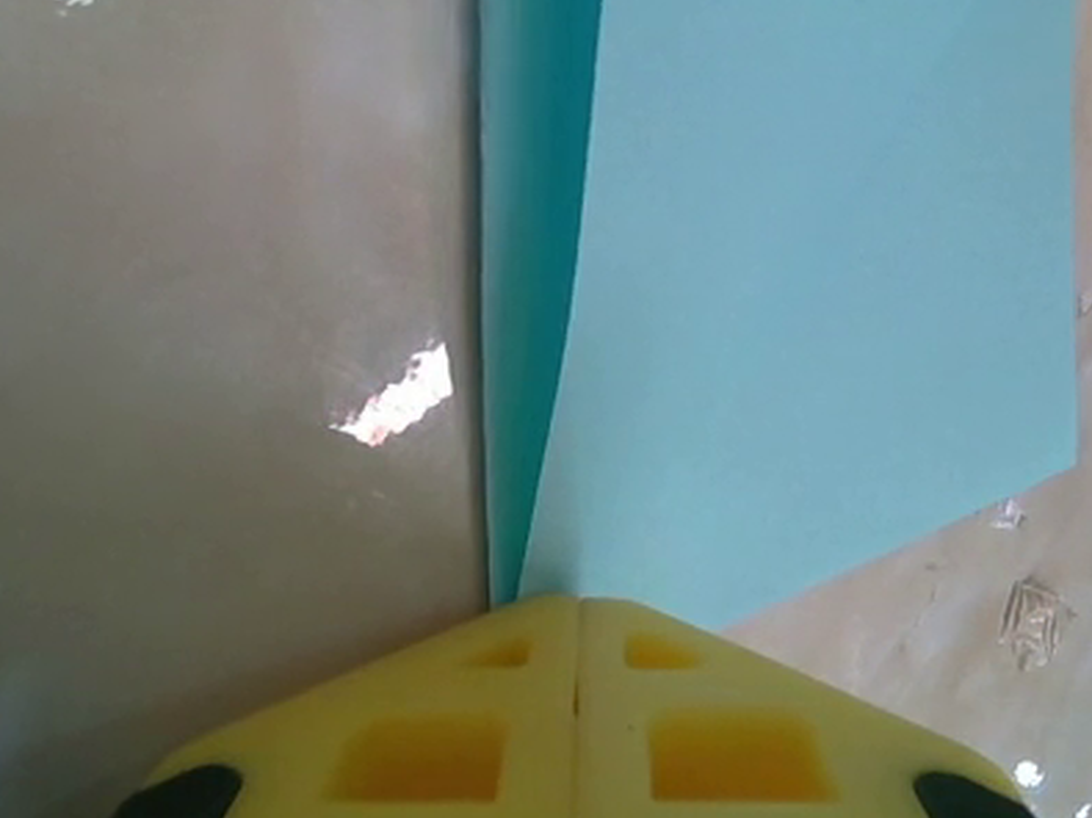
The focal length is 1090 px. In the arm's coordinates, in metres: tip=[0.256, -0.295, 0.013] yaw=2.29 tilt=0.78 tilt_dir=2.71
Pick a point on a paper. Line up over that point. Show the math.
Paper: at (789, 145)
Spot straight below the gripper: (560, 646)
Gap right in the picture ≈ 0.027 m
Gap up in the picture ≈ 0.043 m
Picture right, in the arm's axes = (cos(yaw), sin(yaw)) = (cos(2.29), sin(2.29)) = (-0.659, 0.752)
Picture up, in the arm's axes = (-sin(yaw), cos(yaw)) = (-0.752, -0.659)
Move = gap right × picture right + gap up × picture up = 0.027 × (-0.659, 0.752) + 0.043 × (-0.752, -0.659) = (-0.050, -0.008) m
Goal = tip + move = (0.256, -0.295) + (-0.050, -0.008) = (0.206, -0.303) m
Distance to move = √((-0.050)² + (-0.008)²) = 0.051 m
Lined up before moving (within 0.02 m)? 0.051 ≥ 0.02, so no
